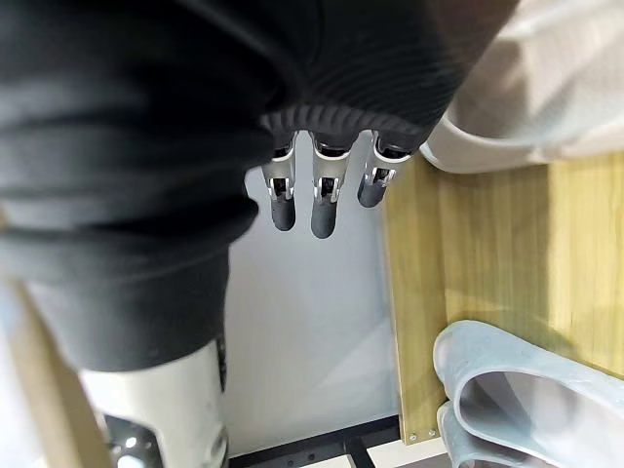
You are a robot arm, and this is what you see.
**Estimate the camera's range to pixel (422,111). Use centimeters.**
8.2cm

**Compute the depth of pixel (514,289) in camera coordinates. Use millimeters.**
258mm

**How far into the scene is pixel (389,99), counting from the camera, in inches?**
2.9in

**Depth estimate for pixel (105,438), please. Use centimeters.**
6.1cm

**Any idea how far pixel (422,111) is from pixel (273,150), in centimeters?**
4.7cm

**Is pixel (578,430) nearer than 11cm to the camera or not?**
nope

